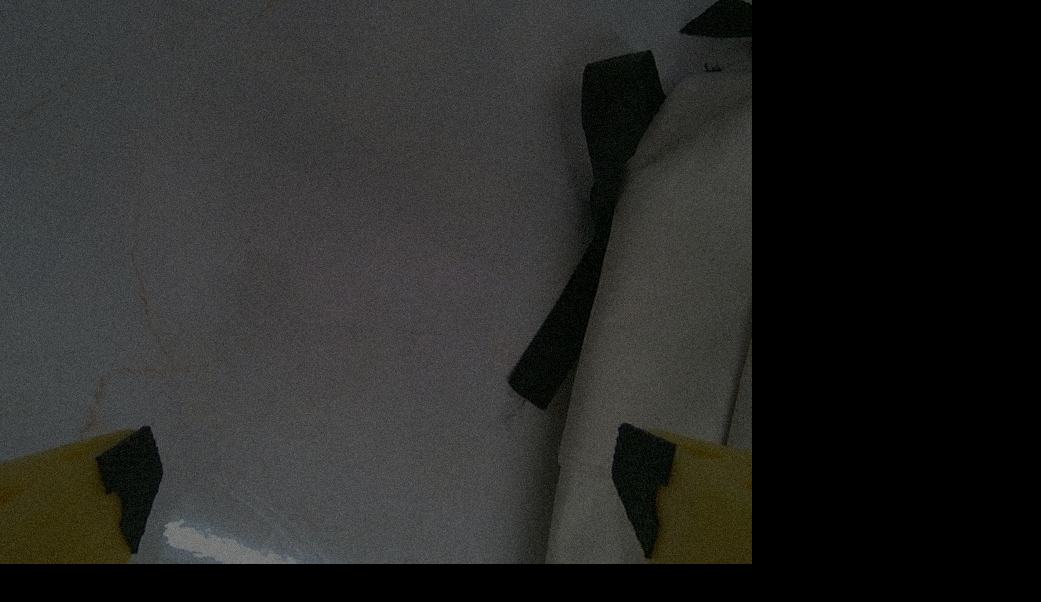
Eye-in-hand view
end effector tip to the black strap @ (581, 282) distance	7 inches
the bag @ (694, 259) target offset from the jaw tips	5 inches right, 0 inches up, 4 inches forward
